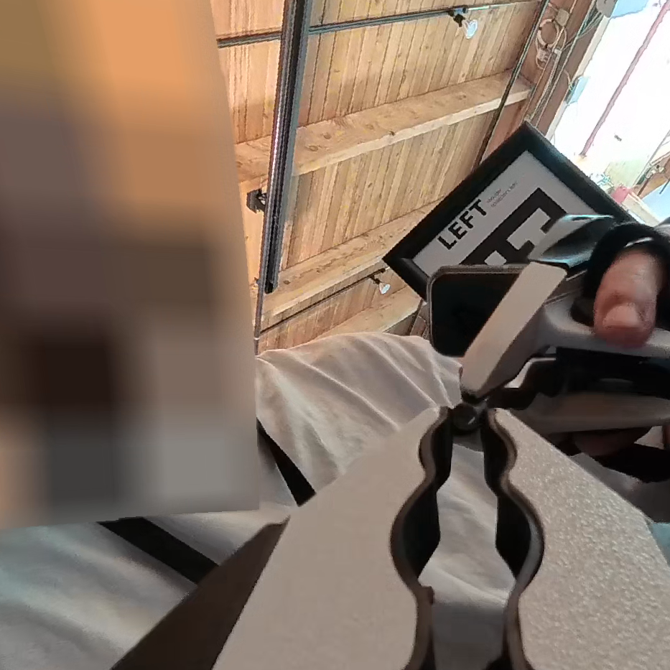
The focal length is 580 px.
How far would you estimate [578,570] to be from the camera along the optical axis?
7.4 centimetres

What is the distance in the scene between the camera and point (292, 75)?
3.612m

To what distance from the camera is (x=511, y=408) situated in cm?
17.6

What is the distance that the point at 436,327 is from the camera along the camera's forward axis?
300 mm

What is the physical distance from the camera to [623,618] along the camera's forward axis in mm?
64

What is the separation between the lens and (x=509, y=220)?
718mm

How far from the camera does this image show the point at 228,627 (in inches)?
2.97

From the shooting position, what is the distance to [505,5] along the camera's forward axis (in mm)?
5081

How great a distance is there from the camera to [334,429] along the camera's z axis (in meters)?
0.399
